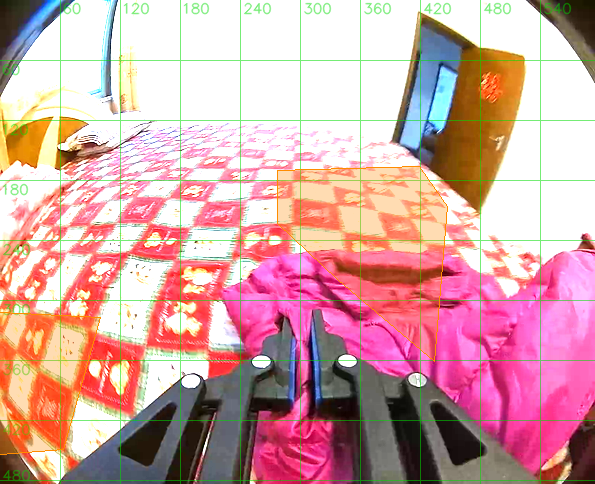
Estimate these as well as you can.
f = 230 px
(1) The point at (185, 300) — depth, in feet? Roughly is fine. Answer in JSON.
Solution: {"result_ft": 1}
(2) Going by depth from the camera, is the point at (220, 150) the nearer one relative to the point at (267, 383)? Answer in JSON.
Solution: {"result": false}
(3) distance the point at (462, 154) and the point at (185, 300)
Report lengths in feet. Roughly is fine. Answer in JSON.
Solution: {"result_ft": 9}
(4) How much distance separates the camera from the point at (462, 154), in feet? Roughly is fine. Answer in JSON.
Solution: {"result_ft": 6}
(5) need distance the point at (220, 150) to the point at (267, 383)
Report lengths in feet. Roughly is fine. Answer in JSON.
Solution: {"result_ft": 3}
